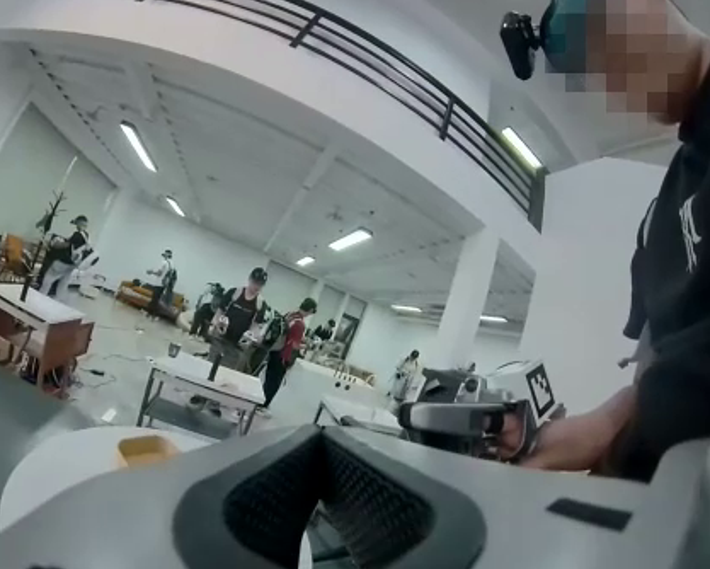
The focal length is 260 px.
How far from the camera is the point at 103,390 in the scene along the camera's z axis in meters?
1.543

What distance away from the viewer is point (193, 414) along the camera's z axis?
139.2cm

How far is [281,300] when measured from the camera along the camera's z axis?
5137 mm

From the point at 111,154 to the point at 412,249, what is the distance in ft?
19.727

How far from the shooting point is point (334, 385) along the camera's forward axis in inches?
167.90

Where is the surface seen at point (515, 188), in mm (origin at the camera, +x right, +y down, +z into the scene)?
(1977, -1190, 2901)

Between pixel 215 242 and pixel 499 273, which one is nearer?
pixel 499 273

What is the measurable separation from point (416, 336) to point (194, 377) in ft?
16.578

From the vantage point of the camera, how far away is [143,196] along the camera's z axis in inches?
167.38

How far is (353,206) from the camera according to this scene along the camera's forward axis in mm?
3267

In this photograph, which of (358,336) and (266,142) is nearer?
(266,142)

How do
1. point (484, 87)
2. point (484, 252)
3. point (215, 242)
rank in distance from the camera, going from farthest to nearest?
point (215, 242), point (484, 87), point (484, 252)

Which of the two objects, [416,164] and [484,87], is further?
[484,87]

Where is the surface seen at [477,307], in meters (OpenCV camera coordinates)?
(1.067, 0.188, 2.162)

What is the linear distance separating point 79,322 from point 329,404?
77.96 inches

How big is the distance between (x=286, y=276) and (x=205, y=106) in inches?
140.48

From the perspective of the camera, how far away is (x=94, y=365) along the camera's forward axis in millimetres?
1811

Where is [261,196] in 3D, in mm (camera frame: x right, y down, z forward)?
(-1428, -1394, 3748)

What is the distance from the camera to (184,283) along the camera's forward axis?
4606 mm

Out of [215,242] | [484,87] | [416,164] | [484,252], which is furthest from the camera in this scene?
[215,242]

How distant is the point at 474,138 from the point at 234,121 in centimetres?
251.9

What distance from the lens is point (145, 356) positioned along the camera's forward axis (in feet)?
9.000

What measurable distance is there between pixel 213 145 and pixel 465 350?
3527mm
